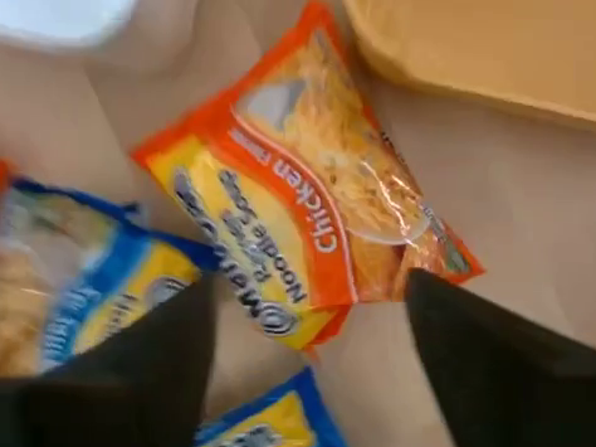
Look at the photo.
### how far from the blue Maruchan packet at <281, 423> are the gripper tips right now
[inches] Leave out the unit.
4.9

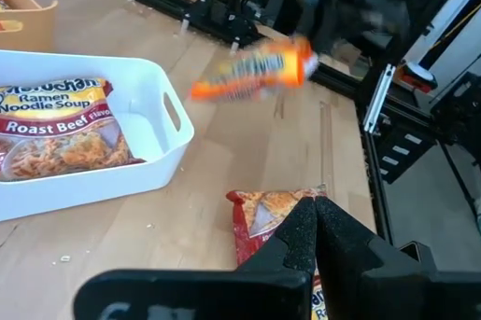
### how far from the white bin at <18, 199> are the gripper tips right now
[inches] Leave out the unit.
10.4

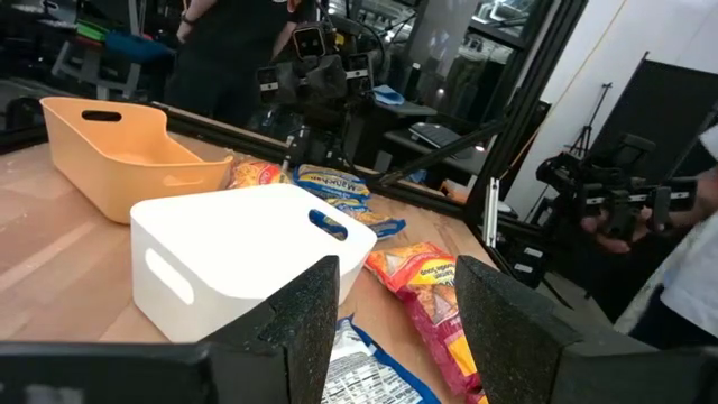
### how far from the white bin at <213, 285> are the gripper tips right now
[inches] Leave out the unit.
6.5

